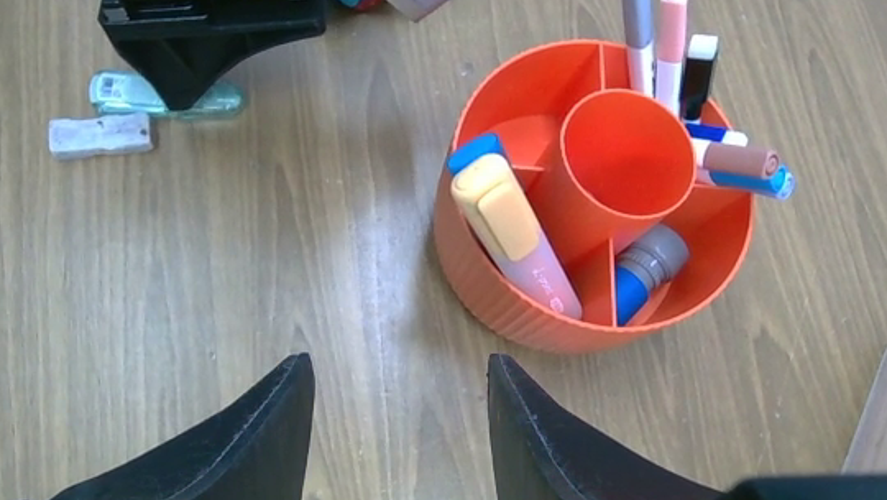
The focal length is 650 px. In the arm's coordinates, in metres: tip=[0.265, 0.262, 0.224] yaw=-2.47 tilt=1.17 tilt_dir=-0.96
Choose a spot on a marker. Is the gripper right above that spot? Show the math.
Marker: at (488, 191)
Where the gripper would land: (357, 434)
Gap right in the image ≈ 0.039 m
Gap up in the image ≈ 0.076 m
Image right, in the arm's axes = (cos(yaw), sin(yaw)) = (cos(-2.47), sin(-2.47)) = (-0.783, -0.622)
Image up, in the arm's axes = (-sin(yaw), cos(yaw)) = (0.622, -0.783)
Move = gap right · image right + gap up · image up = 0.039 · (-0.783, -0.622) + 0.076 · (0.622, -0.783) = (0.017, -0.084) m
Goal = tip + move = (0.265, 0.262) + (0.017, -0.084) = (0.282, 0.178) m
Length of the move = √(0.017² + (-0.084)²) = 0.086 m
Lined up (within 0.02 m)? 0.086 ≥ 0.02, so no
